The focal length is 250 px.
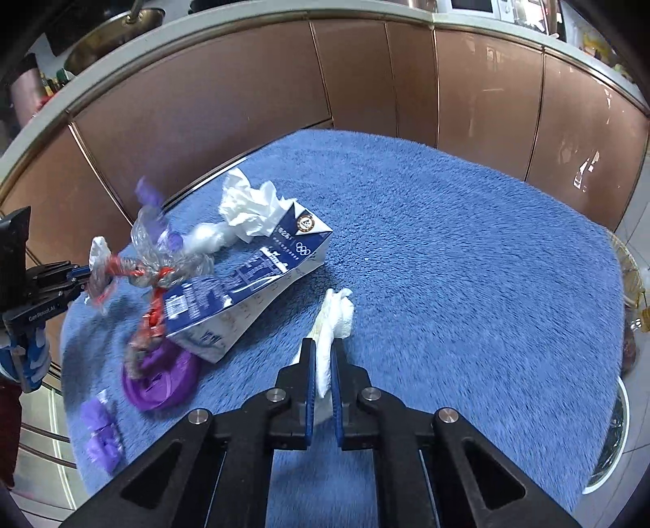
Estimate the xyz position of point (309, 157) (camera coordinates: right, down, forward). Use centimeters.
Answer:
(-1.8, -18.7, 34.5)

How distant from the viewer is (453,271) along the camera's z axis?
0.594 feet

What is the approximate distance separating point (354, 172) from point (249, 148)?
35.8 cm

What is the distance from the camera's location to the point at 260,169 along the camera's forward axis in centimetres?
36.0

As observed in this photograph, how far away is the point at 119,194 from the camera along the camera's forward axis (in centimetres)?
37.4

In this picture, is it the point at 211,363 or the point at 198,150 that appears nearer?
the point at 211,363

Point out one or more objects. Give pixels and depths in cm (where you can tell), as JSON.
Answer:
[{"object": "blue-and-white milk carton", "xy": [252, 284], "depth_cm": 16.0}, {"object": "small crumpled white tissue", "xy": [334, 312], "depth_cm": 15.3}, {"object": "purple lid", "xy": [162, 382], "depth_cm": 16.2}, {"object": "trash can", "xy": [609, 430]}]

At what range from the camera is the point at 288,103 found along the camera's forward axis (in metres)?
0.498

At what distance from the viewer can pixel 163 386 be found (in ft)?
0.522

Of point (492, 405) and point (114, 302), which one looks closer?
point (492, 405)

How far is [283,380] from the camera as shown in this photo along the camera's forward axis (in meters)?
0.092

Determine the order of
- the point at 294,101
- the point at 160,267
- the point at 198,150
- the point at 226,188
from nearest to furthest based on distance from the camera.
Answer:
the point at 160,267 < the point at 226,188 < the point at 198,150 < the point at 294,101

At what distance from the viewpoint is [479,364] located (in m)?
0.135

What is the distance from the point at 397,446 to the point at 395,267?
15.7cm

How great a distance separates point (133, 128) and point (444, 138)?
3.793 feet

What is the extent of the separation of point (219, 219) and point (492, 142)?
41.16 inches

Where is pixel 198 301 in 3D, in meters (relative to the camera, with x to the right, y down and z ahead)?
(-0.081, 0.013, 0.151)

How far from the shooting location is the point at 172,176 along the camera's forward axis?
1.437ft
